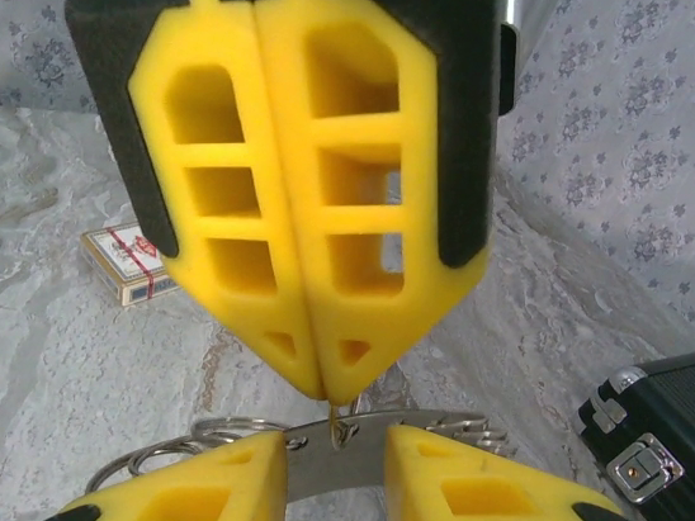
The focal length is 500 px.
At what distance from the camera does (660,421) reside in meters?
0.293

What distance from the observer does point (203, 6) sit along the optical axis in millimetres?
53

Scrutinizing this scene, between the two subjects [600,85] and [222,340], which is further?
[600,85]

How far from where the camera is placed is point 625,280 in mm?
565

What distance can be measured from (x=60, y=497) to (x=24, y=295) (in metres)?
0.135

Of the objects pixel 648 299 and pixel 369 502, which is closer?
pixel 369 502

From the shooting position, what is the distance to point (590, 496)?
6.6 centimetres

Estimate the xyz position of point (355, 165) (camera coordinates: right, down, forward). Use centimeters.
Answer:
(0.1, -1.2, 6.5)

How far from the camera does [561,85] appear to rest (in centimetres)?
68.4

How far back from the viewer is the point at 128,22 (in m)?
0.056

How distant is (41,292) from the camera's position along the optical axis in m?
0.300

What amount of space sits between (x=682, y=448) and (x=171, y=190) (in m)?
0.324

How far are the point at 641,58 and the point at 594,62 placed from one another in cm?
5.9

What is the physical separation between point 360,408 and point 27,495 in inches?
6.99

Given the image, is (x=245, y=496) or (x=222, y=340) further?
(x=222, y=340)

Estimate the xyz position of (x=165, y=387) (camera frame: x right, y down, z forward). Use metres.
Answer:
(-0.103, 0.072, 0.275)

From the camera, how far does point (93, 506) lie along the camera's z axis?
0.210 ft

